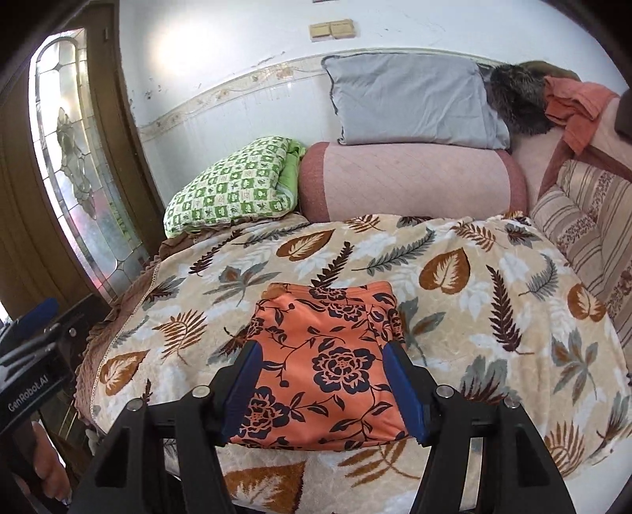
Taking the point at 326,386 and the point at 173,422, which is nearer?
the point at 173,422

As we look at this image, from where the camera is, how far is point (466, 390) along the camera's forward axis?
0.877 ft

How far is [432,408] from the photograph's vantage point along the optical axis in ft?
0.234

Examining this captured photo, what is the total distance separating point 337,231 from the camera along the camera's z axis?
0.657m

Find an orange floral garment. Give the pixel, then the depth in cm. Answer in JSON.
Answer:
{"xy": [326, 367], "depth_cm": 28.5}

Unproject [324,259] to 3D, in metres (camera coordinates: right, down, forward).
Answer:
(0.007, -0.045, 0.567)

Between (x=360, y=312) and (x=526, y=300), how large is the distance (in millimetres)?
334

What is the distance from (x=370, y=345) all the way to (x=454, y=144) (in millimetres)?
740

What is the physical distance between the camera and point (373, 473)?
211 millimetres

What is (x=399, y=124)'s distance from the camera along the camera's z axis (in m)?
0.650

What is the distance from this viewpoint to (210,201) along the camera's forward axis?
69.6cm

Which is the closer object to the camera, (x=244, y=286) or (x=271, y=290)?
(x=271, y=290)

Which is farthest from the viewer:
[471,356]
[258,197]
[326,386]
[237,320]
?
[258,197]

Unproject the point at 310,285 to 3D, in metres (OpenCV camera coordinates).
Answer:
(-0.022, 0.014, 0.505)

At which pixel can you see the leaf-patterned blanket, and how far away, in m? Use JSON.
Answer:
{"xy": [473, 285], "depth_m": 0.422}

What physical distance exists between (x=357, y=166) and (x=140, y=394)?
31.49 inches

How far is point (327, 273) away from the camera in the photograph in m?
0.526

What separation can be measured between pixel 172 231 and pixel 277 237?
1.373ft

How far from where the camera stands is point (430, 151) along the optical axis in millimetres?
638
